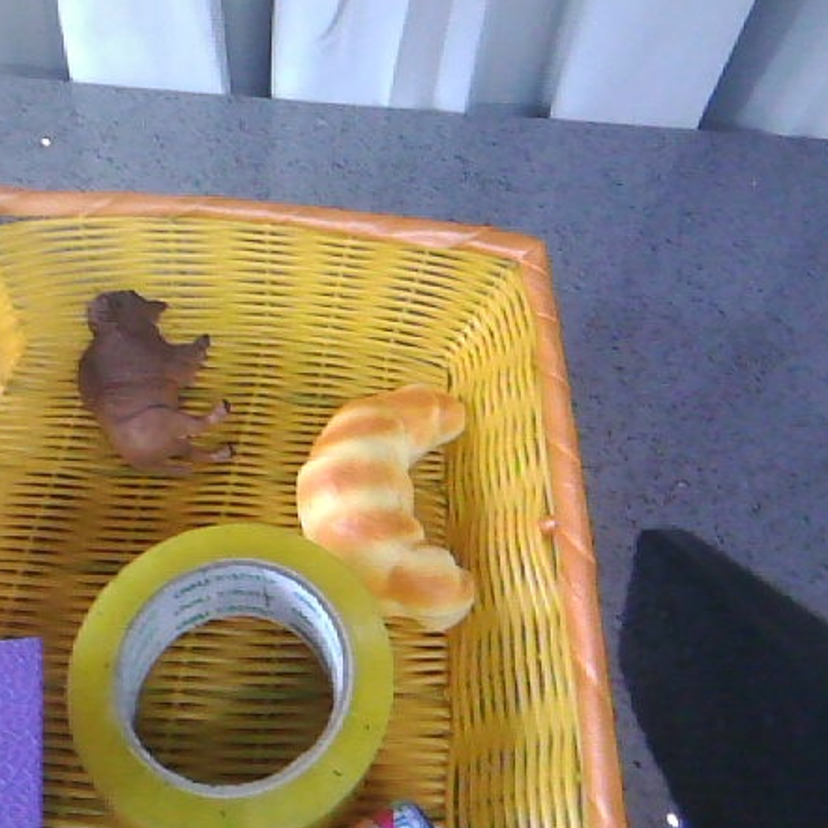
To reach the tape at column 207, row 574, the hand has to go left.
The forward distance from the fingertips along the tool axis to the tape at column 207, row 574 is 0.199 meters.
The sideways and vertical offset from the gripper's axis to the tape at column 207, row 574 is 0.042 meters left and 0.125 meters down.
